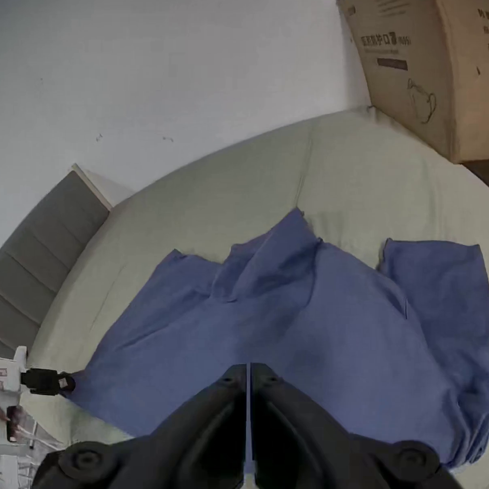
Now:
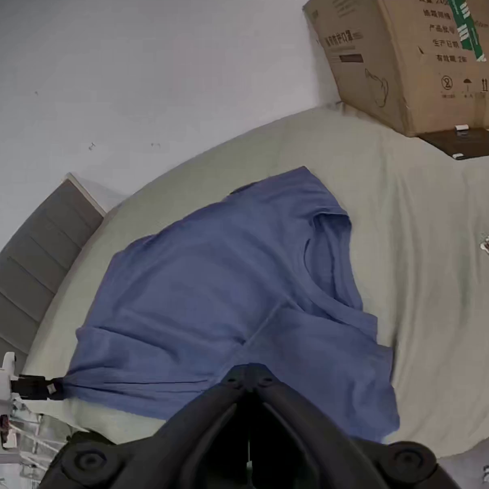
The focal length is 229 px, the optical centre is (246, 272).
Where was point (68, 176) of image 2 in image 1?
[74, 167]
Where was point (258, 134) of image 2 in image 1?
[282, 137]
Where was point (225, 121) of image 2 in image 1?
[245, 118]
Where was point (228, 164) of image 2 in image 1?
[248, 170]
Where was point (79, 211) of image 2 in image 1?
[83, 205]
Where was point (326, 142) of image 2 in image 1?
[363, 159]
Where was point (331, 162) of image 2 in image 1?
[372, 188]
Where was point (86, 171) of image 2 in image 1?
[92, 164]
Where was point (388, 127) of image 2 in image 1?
[430, 149]
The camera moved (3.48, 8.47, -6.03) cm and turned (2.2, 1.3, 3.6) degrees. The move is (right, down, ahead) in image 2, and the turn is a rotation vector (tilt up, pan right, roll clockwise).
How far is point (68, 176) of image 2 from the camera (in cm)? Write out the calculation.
In image 1: (74, 167)
Lens distortion: too large to triangulate
Estimated depth ≈ 106.3 cm
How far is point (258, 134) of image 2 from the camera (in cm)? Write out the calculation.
In image 1: (282, 137)
Lens distortion: too large to triangulate
Estimated depth ≈ 84.8 cm
